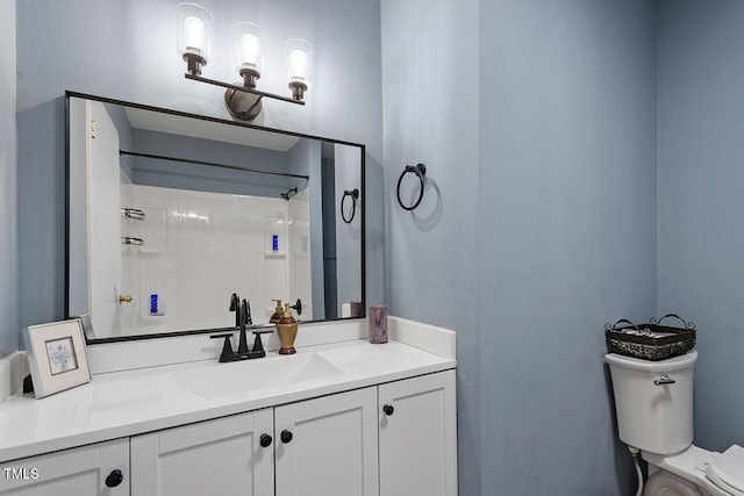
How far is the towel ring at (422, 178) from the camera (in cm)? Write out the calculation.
Opposite edges: (417, 163), (411, 211)
Physical size: about 21.0 cm
Size in the image = sqrt((417 - 411)^2 + (211 - 163)^2) = 48 px
Focal length: about 380 px
Distance = focal length * physical size / size in the image = 380 * 21.0 / 48 = 166.2 cm
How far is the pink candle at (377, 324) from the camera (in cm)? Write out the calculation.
Opposite edges: (377, 305), (378, 344)
Physical size: about 17.8 cm
Size in the image = sqrt((378 - 377)^2 + (344 - 305)^2) = 39 px
Distance = focal length * physical size / size in the image = 380 * 17.8 / 39 = 173.4 cm
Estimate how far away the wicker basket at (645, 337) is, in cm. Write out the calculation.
Opposite edges: (605, 343), (696, 333)
Physical size: about 37.8 cm
Size in the image = sqrt((696 - 605)^2 + (343 - 333)^2) = 92 px
Distance = focal length * physical size / size in the image = 380 * 37.8 / 92 = 156.1 cm
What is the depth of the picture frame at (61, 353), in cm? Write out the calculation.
Opposite edges: (48, 322), (60, 392)
Physical size: about 21.3 cm
Size in the image = sqrt((60 - 48)^2 + (392 - 322)^2) = 71 px
Distance = focal length * physical size / size in the image = 380 * 21.3 / 71 = 114.0 cm
